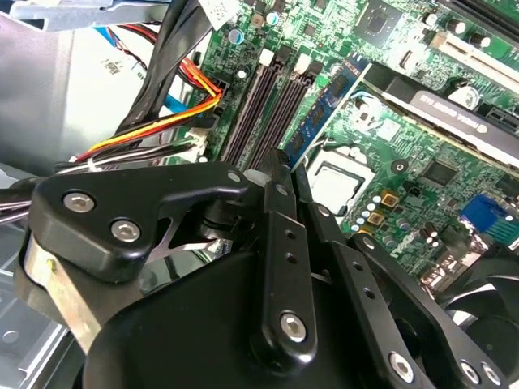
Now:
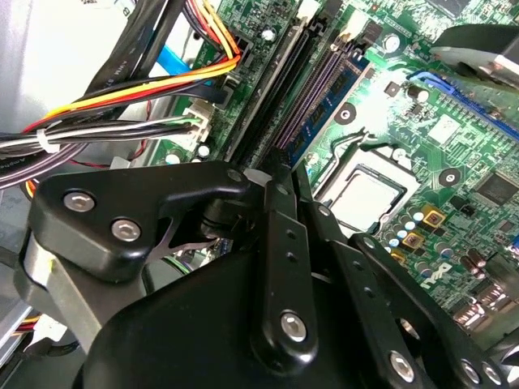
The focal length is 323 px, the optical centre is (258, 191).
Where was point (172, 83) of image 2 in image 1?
[174, 120]
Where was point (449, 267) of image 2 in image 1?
[411, 238]
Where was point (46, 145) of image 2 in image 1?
[94, 169]
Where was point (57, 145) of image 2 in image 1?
[100, 168]
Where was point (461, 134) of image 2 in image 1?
[403, 133]
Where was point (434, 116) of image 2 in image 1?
[379, 120]
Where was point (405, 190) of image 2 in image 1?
[363, 179]
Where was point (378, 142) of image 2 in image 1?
[337, 143]
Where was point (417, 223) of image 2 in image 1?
[378, 204]
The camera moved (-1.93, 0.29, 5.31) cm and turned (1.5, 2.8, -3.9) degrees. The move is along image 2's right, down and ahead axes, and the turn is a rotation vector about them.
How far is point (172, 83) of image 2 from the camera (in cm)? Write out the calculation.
Match in image 1: (174, 120)
Lens distortion: small
Corrected for the turn = (174, 120) rotated by (-1.5, -2.8, 3.9) degrees = (162, 122)
Disparity in y = 122 - 83 = 39 px
Pixels from centre = 122 - 191 = -69 px
Depth = (focal length * move down - pixels from centre * move ahead) / disparity = (323 * 0.29 - (-69) * 5.31) / 39 = (93.67 - (-366.39)) / 39 = 460.06 / 39 = 11.8 cm
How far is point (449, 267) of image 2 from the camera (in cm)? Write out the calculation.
Match in image 1: (411, 238)
Lens distortion: small
Corrected for the turn = (411, 238) rotated by (-1.5, -2.8, 3.9) degrees = (389, 255)
Disparity in x = 389 - 449 = -60 px
Pixels from centre = 389 - 258 = 131 px
Depth = (focal length * move right - pixels from centre * move ahead) / disparity = (323 * (-1.93) - 131 * 5.31) / (-60) = (-623.39 - 695.61) / (-60) = -1319 / (-60) = 22.0 cm
